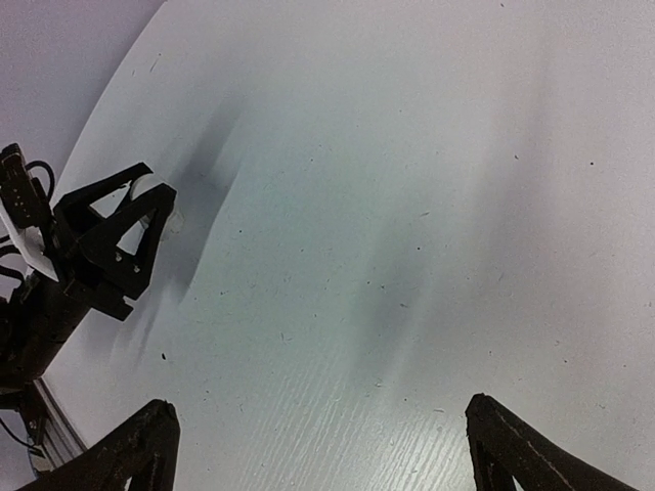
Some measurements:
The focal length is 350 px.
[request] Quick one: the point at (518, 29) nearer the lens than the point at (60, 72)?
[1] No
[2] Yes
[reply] [2]
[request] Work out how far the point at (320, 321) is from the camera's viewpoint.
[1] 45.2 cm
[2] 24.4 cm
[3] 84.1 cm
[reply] [2]
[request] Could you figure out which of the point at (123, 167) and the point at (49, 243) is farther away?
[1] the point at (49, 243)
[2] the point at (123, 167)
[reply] [2]
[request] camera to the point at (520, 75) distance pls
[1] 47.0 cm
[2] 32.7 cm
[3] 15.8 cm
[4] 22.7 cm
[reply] [4]
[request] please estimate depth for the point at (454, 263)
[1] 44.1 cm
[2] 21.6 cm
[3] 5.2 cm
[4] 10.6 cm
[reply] [2]
